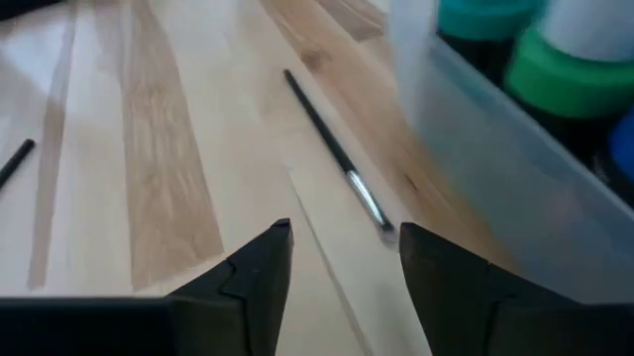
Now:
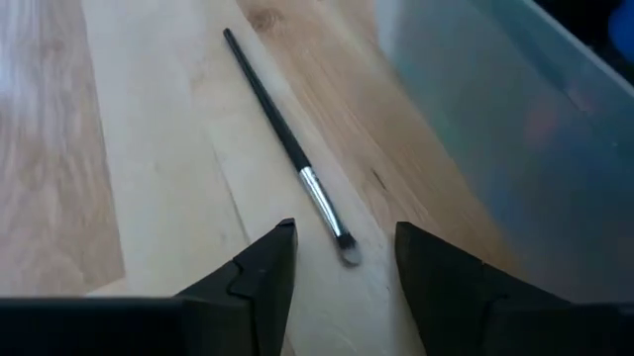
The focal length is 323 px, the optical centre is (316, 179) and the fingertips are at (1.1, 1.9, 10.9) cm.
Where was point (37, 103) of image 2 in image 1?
[149, 132]
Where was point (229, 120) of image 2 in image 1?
[292, 138]
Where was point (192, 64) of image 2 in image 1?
[260, 97]
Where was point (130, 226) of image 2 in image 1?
[224, 219]
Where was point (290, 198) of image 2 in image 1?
[341, 195]
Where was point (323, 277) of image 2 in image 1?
[369, 252]
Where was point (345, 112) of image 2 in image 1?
[381, 130]
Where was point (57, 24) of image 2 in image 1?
[158, 71]
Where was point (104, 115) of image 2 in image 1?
[198, 139]
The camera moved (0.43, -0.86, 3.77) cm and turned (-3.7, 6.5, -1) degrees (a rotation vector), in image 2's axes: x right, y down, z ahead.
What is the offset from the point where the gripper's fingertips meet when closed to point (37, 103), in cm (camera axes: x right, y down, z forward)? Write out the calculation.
Same point in image 1: (149, 132)
Lens distortion: small
Without the rotation = (149, 132) rotated by (3.7, -6.5, 1) degrees = (98, 103)
Parallax in x = 98 - 37 = 61 px
Pixels from centre = 98 - 316 = -218 px
Depth = (focal length * move right - pixels from centre * move ahead) / parallax = (323 * 0.43 - (-218) * 3.77) / 61 = (138.89 - (-821.86)) / 61 = 960.75 / 61 = 15.8 cm
Right of the camera: about -13.9 cm
Down from the camera: about -3.8 cm
From the fingertips = (right, down, depth) - fingertips = (-13.9, -3.8, 15.8) - (1.1, 1.9, 10.9) = (-15.0, -5.7, 4.9) cm
Between the fingers? no
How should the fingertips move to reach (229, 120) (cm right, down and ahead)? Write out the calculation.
Same point in image 1: (292, 138)
Lens distortion: small
Without the rotation = (292, 138) rotated by (3.7, -6.5, 1) degrees = (255, 115)
Parallax in x = 255 - 229 = 26 px
Pixels from centre = 255 - 316 = -61 px
Depth = (focal length * move right - pixels from centre * move ahead) / parallax = (323 * 0.43 - (-61) * 3.77) / 26 = (138.89 - (-229.97)) / 26 = 368.86 / 26 = 14.2 cm
Right of the camera = (x - centre x) * depth / focal length = (229 - 316) * 14.2 / 323 = -3.8 cm
Down from the camera = (y - centre y) * depth / focal length = (120 - 179) * 14.2 / 323 = -2.6 cm
From the fingertips = (right, down, depth) - fingertips = (-3.8, -2.6, 14.2) - (1.1, 1.9, 10.9) = (-4.9, -4.5, 3.3) cm
Between the fingers? no
